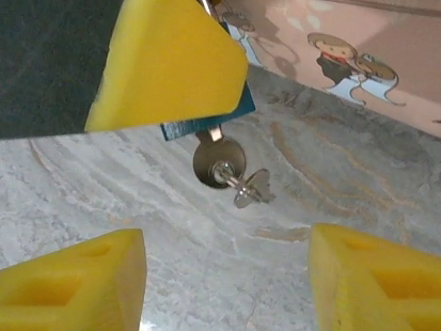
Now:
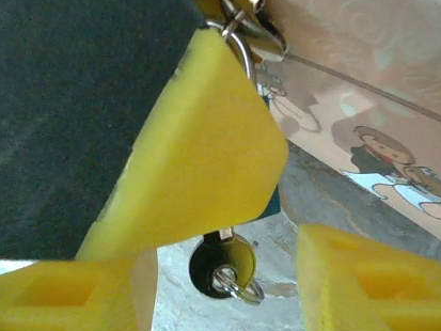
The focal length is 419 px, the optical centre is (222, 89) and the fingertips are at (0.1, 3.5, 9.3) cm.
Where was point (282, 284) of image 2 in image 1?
[295, 230]
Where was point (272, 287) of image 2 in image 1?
[287, 234]
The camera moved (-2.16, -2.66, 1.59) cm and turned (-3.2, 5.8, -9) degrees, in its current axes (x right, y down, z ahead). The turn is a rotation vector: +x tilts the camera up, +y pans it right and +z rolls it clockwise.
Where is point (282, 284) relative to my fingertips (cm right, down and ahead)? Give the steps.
In image 1: (295, 230)
Lens distortion: small
Without the rotation = (295, 230) rotated by (3.2, -5.8, 9) degrees = (231, 209)
Shift in y = 209 - 284 = -75 px
Pixels from centre = 209 - 89 = 120 px
Depth = (focal length * move down - pixels from centre * move ahead) / shift = (419 * (-2.66) - 120 * 1.59) / (-75) = (-1114.54 - 190.8) / (-75) = -1305.34 / (-75) = 17.4 cm
Right of the camera: about 2.5 cm
Down from the camera: about 8.2 cm
From the fingertips = (right, down, depth) - fingertips = (2.5, 8.2, 17.4) - (0.1, 3.5, 9.3) = (2.4, 4.7, 8.1) cm
Between the fingers? no
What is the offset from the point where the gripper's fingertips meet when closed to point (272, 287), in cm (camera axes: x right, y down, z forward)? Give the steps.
In image 1: (287, 234)
Lens distortion: small
Without the rotation = (287, 234) rotated by (3.2, -5.8, 9) degrees = (223, 212)
Shift in y = 212 - 287 = -75 px
Pixels from centre = 212 - 89 = 123 px
Depth = (focal length * move down - pixels from centre * move ahead) / shift = (419 * (-2.66) - 123 * 1.59) / (-75) = (-1114.54 - 195.57) / (-75) = -1310.11 / (-75) = 17.5 cm
Right of the camera = (x - centre x) * depth / focal length = (272 - 222) * 17.5 / 419 = 2.1 cm
Down from the camera = (y - centre y) * depth / focal length = (287 - 89) * 17.5 / 419 = 8.3 cm
From the fingertips = (right, down, depth) - fingertips = (2.1, 8.3, 17.5) - (0.1, 3.5, 9.3) = (2.0, 4.8, 8.2) cm
Between the fingers? no
